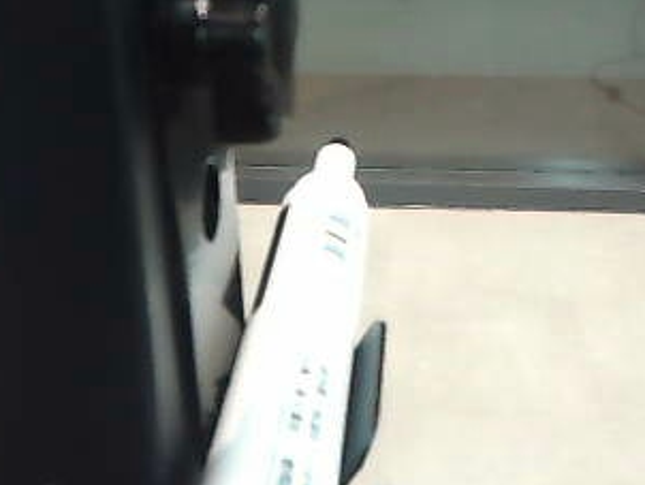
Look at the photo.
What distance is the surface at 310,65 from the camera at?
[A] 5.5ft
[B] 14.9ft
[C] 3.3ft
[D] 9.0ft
[A] 5.5ft
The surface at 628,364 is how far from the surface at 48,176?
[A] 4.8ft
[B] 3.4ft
[A] 4.8ft
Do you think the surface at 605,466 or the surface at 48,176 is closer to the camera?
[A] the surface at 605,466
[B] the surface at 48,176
[B] the surface at 48,176
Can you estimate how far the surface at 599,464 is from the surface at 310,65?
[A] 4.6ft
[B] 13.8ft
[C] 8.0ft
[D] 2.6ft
[D] 2.6ft
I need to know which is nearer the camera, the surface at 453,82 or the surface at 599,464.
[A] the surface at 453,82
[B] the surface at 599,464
[B] the surface at 599,464
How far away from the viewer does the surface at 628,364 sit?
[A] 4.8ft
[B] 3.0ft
[A] 4.8ft
